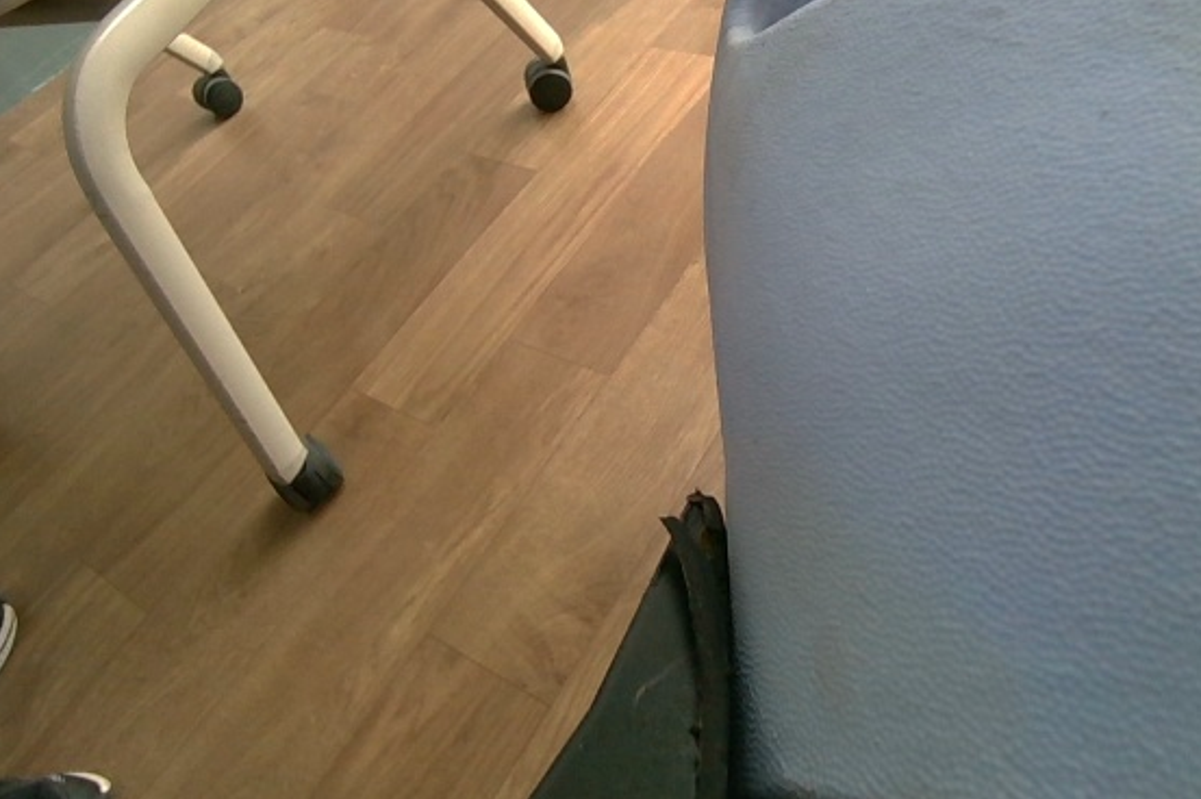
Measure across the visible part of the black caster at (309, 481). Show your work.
Physical span ≈ 4.8 cm
Edge pixels: (292, 504), (330, 454)
Span in pixels = √((330 - 292)² + (504 - 454)²) = 63 px
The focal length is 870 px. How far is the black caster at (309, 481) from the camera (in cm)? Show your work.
Depth = focal length × physical span / span in pixels = 870 × 4.8 / 63 = 66.3 cm
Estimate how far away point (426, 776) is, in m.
0.547
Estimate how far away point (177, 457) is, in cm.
76.9
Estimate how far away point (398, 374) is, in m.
0.771
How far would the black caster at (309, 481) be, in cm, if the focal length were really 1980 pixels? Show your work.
Depth = focal length × physical span / span in pixels = 1980 × 4.8 / 63 = 150.9 cm
